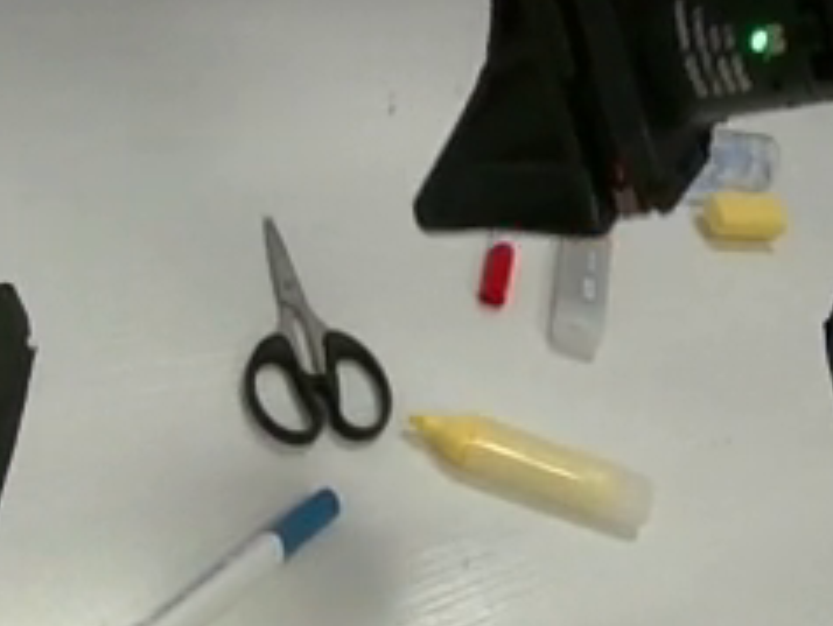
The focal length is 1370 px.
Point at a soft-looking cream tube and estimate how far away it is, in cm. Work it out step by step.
Location: (572, 484)
Edge pixels: (411, 427), (649, 510)
Size in pixels = √((649 - 411)² + (510 - 427)²) = 252 px
Real size ≈ 10.1 cm
Distance = focal length × real size / size in pixels = 1370 × 10.1 / 252 = 54.9 cm
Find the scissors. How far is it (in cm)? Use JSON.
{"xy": [306, 354], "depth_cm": 55.0}
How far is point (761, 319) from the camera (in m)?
0.659
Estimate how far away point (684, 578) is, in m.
0.540
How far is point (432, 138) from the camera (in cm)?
66.9
